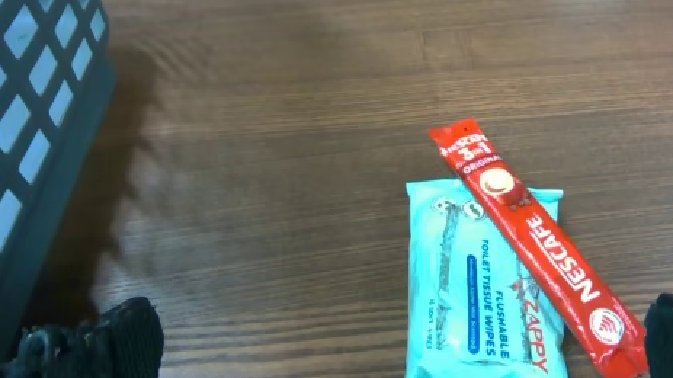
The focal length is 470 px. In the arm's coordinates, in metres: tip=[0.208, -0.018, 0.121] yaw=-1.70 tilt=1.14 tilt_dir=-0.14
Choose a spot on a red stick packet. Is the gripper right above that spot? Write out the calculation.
Red stick packet: pixel (609, 330)
Spot straight below the gripper: below the picture
Gap right in the picture ≈ 0.090 m
Gap up in the picture ≈ 0.035 m
Picture right, in the arm's axes = (cos(yaw), sin(yaw)) = (cos(-1.70), sin(-1.70)) = (-0.129, -0.992)
Picture up, in the arm's axes = (-sin(yaw), cos(yaw)) = (0.992, -0.129)
Move = gap right · picture right + gap up · picture up = 0.090 · (-0.129, -0.992) + 0.035 · (0.992, -0.129) = (0.023, -0.094) m
Target = tip + move = (0.208, -0.018) + (0.023, -0.094) = (0.231, -0.112) m
Length of the move = √(0.023² + (-0.094)²) = 0.097 m
Lined up (within 0.02 m)? 0.097 ≥ 0.02, so no
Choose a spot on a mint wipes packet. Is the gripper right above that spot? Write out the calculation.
Mint wipes packet: pixel (486, 364)
Spot straight below the gripper: below the picture
Gap right in the picture ≈ 0.036 m
Gap up in the picture ≈ 0.020 m
Picture right, in the arm's axes = (cos(yaw), sin(yaw)) = (cos(-1.70), sin(-1.70)) = (-0.129, -0.992)
Picture up, in the arm's axes = (-sin(yaw), cos(yaw)) = (0.992, -0.129)
Move = gap right · picture right + gap up · picture up = 0.036 · (-0.129, -0.992) + 0.020 · (0.992, -0.129) = (0.015, -0.038) m
Target = tip + move = (0.208, -0.018) + (0.015, -0.038) = (0.223, -0.056) m
Length of the move = √(0.015² + (-0.038)²) = 0.041 m
Lined up (within 0.02 m)? 0.041 ≥ 0.02, so no
